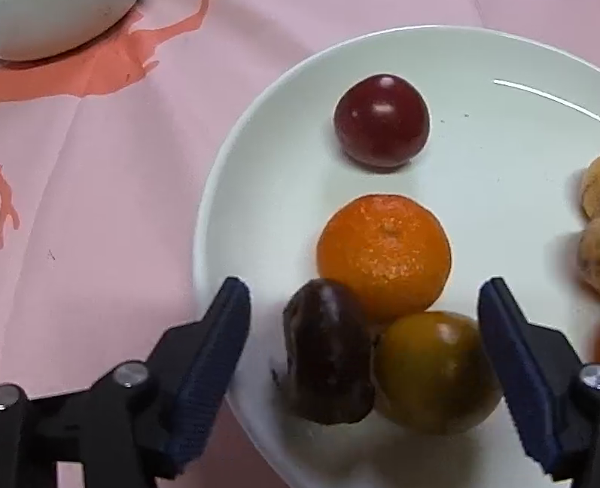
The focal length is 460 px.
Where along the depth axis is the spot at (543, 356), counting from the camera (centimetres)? 8.2 centimetres
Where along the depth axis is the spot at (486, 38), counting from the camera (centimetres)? 21.7 centimetres
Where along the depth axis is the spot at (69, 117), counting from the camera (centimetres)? 21.9 centimetres
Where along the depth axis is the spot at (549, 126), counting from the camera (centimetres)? 21.5 centimetres
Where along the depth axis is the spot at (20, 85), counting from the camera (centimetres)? 23.4 centimetres
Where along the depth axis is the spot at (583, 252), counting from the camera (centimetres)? 15.9 centimetres
